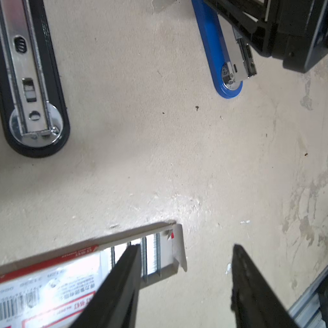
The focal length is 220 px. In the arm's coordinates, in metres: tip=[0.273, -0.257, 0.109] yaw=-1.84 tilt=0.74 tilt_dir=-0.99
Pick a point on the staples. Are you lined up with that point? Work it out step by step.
Staples: pixel (152, 257)
Going straight down, the gripper lands at: (121, 208)
Offset right in the image ≈ 0.027 m
Offset up in the image ≈ -0.042 m
Image right, in the arm's axes = (cos(yaw), sin(yaw)) = (cos(-1.84), sin(-1.84)) = (-0.266, -0.964)
Image up, in the arm's axes = (-sin(yaw), cos(yaw)) = (0.964, -0.266)
Move = offset right · image right + offset up · image up = 0.027 · (-0.266, -0.964) + (-0.042) · (0.964, -0.266) = (-0.048, -0.015) m
New position = tip + move = (0.273, -0.257) + (-0.048, -0.015) = (0.225, -0.272) m
Distance to move = √((-0.048)² + (-0.015)²) = 0.050 m
Lined up (within 0.02 m)? 0.050 ≥ 0.02, so no
